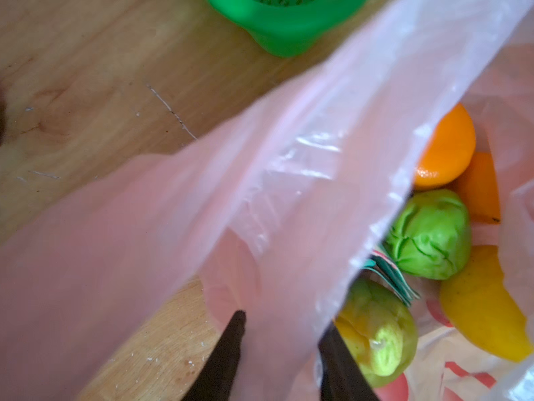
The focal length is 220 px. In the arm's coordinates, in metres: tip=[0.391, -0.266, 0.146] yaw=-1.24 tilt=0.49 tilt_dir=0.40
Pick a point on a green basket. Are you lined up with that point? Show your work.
Green basket: pixel (285, 25)
Where the gripper would land: (281, 251)
Error right in the image ~ 0.004 m
Error up in the image ~ 0.139 m
Image right, in the arm's axes = (cos(yaw), sin(yaw)) = (cos(-1.24), sin(-1.24)) = (0.325, -0.946)
Image up, in the arm's axes = (-sin(yaw), cos(yaw)) = (0.946, 0.325)
Move = error right * image right + error up * image up = 0.004 * (0.325, -0.946) + 0.139 * (0.946, 0.325) = (0.133, 0.041) m
Goal = tip + move = (0.391, -0.266) + (0.133, 0.041) = (0.524, -0.225) m
Length of the move = sqrt(0.133**2 + 0.041**2) = 0.139 m
Lined up (within 0.02 m)? 0.139 >= 0.02, so no
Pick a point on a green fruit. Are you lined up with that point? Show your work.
Green fruit: pixel (428, 241)
Where the gripper would land: (281, 251)
Error right in the image ~ 0.105 m
Error up in the image ~ 0.020 m
Image right, in the arm's axes = (cos(yaw), sin(yaw)) = (cos(-1.24), sin(-1.24)) = (0.325, -0.946)
Image up, in the arm's axes = (-sin(yaw), cos(yaw)) = (0.946, 0.325)
Move = error right * image right + error up * image up = 0.105 * (0.325, -0.946) + 0.020 * (0.946, 0.325) = (0.053, -0.093) m
Goal = tip + move = (0.391, -0.266) + (0.053, -0.093) = (0.444, -0.359) m
Length of the move = sqrt(0.053**2 + (-0.093)**2) = 0.107 m
Lined up (within 0.02 m)? 0.107 >= 0.02, so no
